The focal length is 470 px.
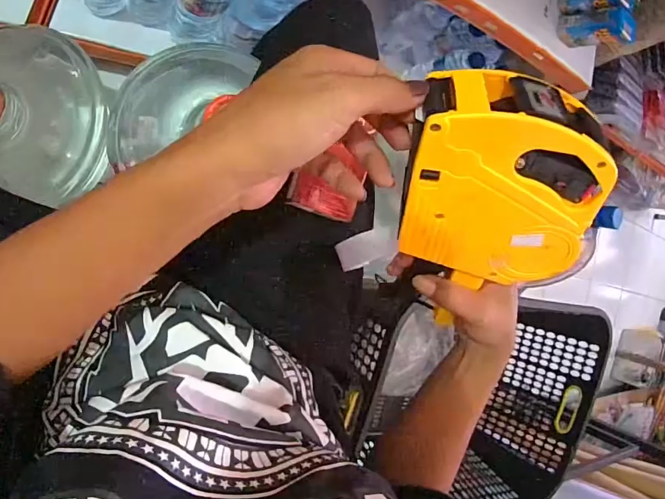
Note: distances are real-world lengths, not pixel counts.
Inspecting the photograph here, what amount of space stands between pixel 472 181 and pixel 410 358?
67.0cm

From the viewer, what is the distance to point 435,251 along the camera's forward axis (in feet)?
0.975

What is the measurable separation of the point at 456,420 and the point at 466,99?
0.282 m

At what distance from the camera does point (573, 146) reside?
0.214m

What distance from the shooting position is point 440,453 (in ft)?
1.271

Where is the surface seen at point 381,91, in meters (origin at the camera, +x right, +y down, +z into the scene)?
(0.024, -0.072, 0.207)

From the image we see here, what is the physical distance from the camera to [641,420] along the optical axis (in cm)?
150.0

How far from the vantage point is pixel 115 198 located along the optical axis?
0.644 feet

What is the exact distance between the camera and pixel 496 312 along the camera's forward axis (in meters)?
0.335

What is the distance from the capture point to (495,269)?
1.011 ft

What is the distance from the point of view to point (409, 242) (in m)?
0.292

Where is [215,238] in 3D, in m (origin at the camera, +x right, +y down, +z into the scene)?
(-0.099, -0.009, 0.390)

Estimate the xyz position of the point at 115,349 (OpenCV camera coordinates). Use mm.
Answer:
(-158, 77, 312)

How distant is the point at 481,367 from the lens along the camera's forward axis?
0.382 m
